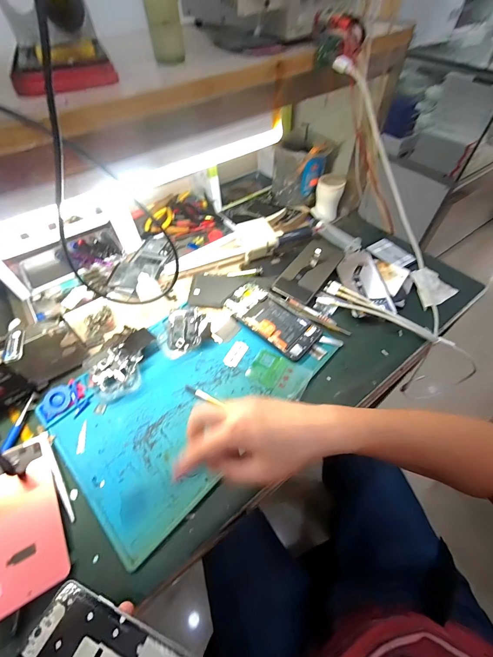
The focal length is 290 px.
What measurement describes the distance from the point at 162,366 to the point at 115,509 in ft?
0.596

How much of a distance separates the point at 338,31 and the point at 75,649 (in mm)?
680

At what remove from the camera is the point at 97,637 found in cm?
24.1

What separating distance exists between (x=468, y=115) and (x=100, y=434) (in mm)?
1280

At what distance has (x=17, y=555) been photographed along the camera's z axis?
0.287 meters

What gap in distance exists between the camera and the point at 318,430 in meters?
0.257

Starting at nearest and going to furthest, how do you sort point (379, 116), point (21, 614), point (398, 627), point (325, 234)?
point (21, 614), point (398, 627), point (379, 116), point (325, 234)

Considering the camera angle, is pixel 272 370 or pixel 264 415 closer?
pixel 264 415

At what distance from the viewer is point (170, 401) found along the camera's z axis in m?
0.397

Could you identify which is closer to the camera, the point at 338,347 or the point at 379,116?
the point at 338,347

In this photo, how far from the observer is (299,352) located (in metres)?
0.427

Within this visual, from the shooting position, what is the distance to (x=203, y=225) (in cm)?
63.0

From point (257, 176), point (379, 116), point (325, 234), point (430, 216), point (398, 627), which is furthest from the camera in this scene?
point (430, 216)

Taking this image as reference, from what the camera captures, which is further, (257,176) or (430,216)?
(430,216)

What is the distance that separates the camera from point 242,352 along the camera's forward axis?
44.1 centimetres

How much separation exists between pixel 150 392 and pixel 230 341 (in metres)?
0.139

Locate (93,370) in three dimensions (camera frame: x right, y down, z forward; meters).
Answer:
(-0.217, 0.059, 0.404)

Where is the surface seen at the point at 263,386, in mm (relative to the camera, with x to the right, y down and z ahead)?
(24, 82, 405)

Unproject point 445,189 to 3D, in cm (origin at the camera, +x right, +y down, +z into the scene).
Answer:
(71.0, -49.5, 101.5)

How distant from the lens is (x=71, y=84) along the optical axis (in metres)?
0.264

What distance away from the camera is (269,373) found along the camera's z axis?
417 mm

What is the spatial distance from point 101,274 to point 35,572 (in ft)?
1.483

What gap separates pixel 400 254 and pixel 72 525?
65.0 cm
